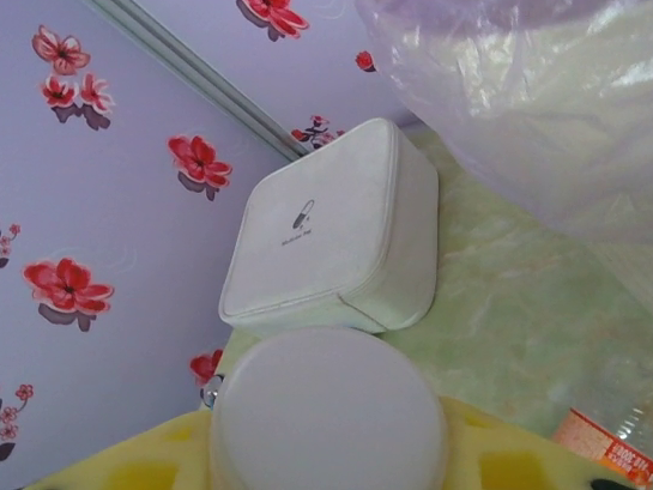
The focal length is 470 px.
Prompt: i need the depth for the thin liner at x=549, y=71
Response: 108 millimetres

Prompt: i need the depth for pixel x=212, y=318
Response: 759 millimetres

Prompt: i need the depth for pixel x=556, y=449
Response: 72 millimetres

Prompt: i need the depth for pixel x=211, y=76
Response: 738 millimetres

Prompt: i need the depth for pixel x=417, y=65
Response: 139 millimetres

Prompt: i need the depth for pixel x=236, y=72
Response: 721 millimetres

